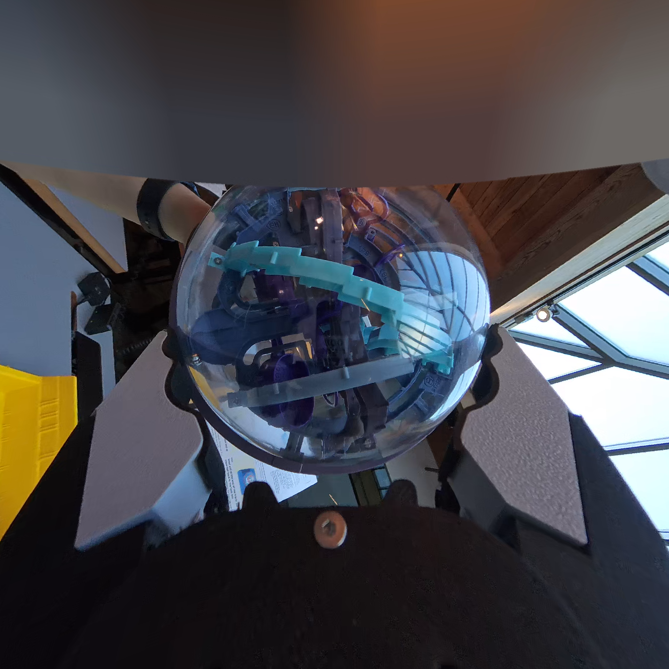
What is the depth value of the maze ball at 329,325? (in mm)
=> roughly 108 millimetres
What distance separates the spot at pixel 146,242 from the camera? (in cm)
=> roughly 283.8 centimetres
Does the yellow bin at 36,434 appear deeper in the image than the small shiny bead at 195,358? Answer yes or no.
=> yes
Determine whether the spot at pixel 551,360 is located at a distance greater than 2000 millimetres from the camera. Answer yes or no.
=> yes
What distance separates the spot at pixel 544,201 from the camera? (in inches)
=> roughly 83.4 inches
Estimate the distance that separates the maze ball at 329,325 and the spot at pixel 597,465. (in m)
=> roughly 0.083 metres
